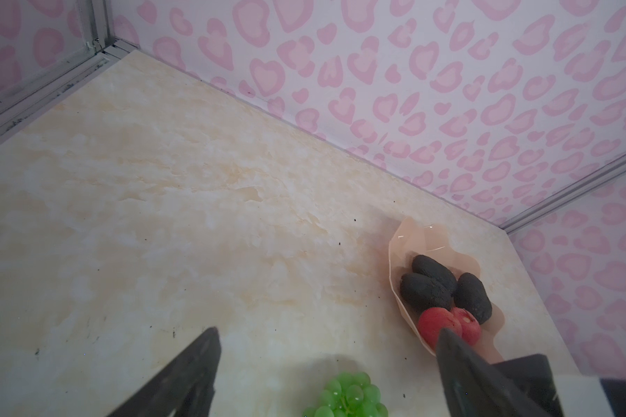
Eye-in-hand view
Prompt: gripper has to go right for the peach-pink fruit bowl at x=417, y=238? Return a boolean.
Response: true

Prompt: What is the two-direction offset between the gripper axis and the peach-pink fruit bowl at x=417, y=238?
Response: 18.3 cm right and 17.4 cm down

